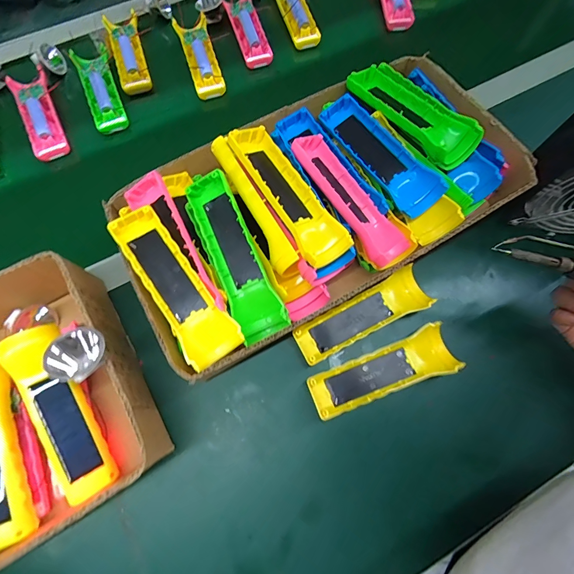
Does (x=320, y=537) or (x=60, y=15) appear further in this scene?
(x=60, y=15)

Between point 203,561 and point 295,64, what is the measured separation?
655 mm

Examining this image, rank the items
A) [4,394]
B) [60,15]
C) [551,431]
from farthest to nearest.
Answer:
[60,15] → [551,431] → [4,394]

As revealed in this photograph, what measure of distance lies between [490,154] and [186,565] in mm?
514

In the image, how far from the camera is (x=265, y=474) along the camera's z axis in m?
0.332

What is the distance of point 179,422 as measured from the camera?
0.342m

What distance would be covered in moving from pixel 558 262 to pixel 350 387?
8.56 inches

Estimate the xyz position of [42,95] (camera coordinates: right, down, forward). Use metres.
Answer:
(-0.343, -0.269, 0.453)

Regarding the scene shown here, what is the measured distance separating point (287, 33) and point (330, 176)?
317mm

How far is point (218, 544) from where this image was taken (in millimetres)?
312

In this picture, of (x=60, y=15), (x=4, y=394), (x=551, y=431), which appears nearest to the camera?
(x=4, y=394)

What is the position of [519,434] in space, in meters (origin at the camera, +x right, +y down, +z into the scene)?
(0.237, 0.151, 0.344)

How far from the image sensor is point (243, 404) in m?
0.351

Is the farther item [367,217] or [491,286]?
[491,286]

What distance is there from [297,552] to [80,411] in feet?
0.786

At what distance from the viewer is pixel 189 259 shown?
30.1 cm

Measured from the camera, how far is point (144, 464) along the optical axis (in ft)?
0.863

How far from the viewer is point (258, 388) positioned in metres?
0.355

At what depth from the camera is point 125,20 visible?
19.93 inches

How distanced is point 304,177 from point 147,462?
0.287 meters

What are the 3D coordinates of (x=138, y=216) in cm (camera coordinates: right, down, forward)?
(-13.8, -6.6, 30.3)

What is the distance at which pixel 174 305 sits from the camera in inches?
11.81

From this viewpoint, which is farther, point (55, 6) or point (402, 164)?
point (55, 6)
